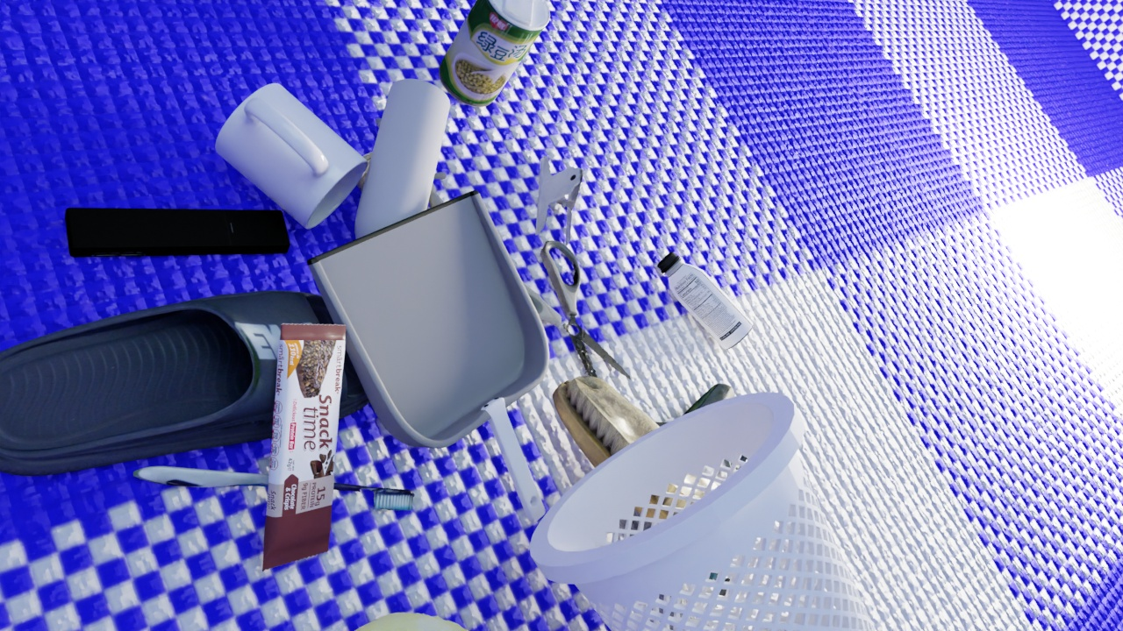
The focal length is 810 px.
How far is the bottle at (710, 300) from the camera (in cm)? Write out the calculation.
Edge pixels: (664, 256), (740, 340)
True size across the line of sight ~ 11.8 cm
Size in the image = sqrt((740 - 664)**2 + (340 - 256)**2) = 113 px
Distance = focal length * true size / size in the image = 810 * 11.8 / 113 = 84.6 cm
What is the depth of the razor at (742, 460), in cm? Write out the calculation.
Edge pixels: (742, 456), (712, 579)
True size across the line of sight ~ 11.8 cm
Size in the image = sqrt((742 - 712)**2 + (579 - 456)**2) = 127 px
Distance = focal length * true size / size in the image = 810 * 11.8 / 127 = 75.3 cm
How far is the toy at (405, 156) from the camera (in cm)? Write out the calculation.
Edge pixels: (409, 106), (398, 219)
True size across the line of sight ~ 10.4 cm
Size in the image = sqrt((409 - 398)**2 + (219 - 106)**2) = 114 px
Distance = focal length * true size / size in the image = 810 * 10.4 / 114 = 73.9 cm
